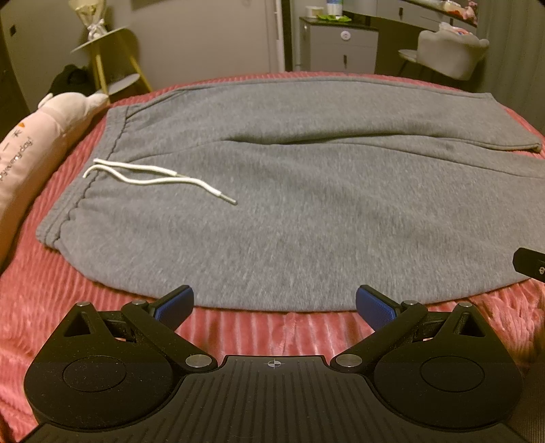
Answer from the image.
1. which of the spot at (381, 395) and the spot at (190, 178) does the camera see from farther away
the spot at (190, 178)
2. What distance separates the spot at (281, 243) from the camera? Answer in centimetres. Roughly is fine.
24 centimetres
3. Check which of the spot at (98, 334) and the spot at (368, 181) is farther from the camera.
the spot at (368, 181)
4. What's the length of the vector from the spot at (329, 386) to the spot at (98, 334)? Answer in centimetres. Roughly is fine.
7 centimetres
5. What's the depth of the spot at (379, 314) in this frame? Answer in centimetres. Roughly is fine.
11 centimetres
